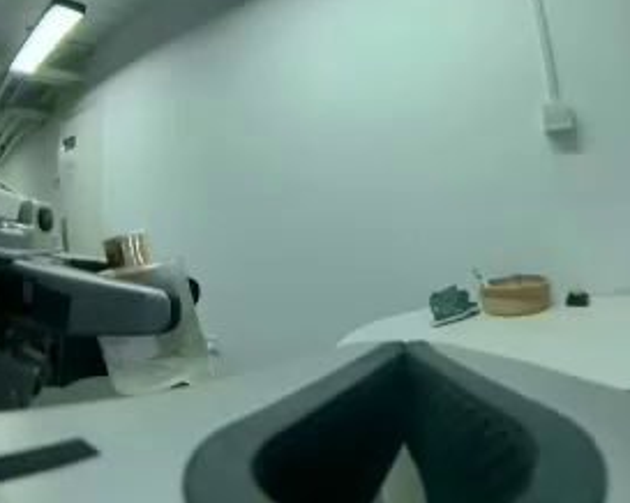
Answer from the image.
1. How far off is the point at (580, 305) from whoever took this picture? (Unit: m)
about 0.86m
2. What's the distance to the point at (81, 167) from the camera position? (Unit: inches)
about 115in
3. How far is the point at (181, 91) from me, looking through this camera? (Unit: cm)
about 191cm
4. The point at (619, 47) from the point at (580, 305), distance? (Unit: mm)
about 833mm
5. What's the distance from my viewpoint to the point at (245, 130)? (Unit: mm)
about 1631mm
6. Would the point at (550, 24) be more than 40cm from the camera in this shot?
yes
